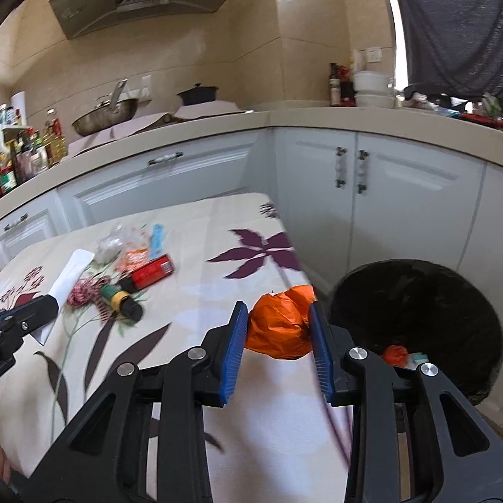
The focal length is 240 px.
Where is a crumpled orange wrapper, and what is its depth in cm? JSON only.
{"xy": [284, 325], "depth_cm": 11.0}
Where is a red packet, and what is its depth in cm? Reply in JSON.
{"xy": [152, 272], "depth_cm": 24.6}
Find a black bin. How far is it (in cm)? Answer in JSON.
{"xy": [421, 305], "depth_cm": 37.2}
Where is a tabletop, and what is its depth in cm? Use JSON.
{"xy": [208, 231], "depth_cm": 35.2}
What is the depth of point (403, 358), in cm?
32.3
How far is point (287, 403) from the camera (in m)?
0.135
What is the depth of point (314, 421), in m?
0.122
